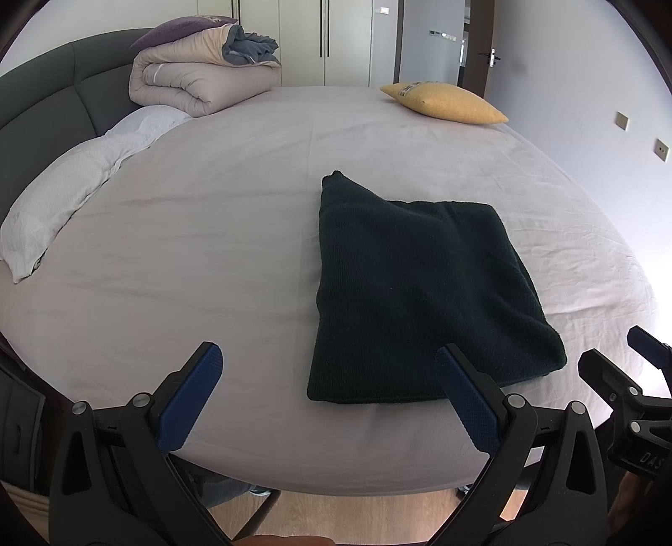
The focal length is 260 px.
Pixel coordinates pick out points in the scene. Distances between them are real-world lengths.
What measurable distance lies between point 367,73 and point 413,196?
2.080m

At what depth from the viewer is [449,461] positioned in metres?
0.142

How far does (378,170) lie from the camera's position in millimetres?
437

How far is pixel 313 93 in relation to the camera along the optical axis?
1046 millimetres

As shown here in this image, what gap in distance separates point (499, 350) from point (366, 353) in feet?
0.350

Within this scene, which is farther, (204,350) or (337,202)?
(337,202)

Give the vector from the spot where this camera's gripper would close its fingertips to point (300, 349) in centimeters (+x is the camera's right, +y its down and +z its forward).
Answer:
(-2.3, 3.2, 8.6)

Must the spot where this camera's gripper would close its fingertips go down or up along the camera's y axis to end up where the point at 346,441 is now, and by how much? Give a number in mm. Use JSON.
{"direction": "down", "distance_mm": 90}

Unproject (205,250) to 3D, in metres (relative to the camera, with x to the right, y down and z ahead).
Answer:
(-0.154, -0.027, 0.303)

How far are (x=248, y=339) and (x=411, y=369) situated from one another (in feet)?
0.466

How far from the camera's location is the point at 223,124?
2.338ft

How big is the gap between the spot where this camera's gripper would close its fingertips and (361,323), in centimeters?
5.8

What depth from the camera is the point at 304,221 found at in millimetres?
336

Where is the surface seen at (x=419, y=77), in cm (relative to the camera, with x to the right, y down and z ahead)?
(122.4, -256.4, 258.0)

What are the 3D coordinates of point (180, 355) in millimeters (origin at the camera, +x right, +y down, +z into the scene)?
(-137, 79, 207)

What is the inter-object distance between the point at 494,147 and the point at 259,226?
72.8cm

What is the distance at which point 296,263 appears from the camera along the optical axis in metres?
0.284

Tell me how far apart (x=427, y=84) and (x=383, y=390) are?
1.004 m

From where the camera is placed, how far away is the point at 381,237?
24.1 centimetres

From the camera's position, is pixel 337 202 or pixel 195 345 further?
pixel 337 202

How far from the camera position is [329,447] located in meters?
0.158

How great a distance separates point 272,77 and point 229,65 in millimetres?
382

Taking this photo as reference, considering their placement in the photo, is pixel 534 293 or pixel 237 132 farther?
pixel 237 132

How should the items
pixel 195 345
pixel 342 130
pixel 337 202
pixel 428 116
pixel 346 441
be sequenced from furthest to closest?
pixel 428 116
pixel 342 130
pixel 337 202
pixel 195 345
pixel 346 441

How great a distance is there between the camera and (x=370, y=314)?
0.611 feet

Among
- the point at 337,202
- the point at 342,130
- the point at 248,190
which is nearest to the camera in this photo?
the point at 337,202

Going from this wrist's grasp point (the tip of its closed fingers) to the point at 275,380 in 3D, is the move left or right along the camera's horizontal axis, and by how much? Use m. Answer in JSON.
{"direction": "left", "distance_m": 0.041}
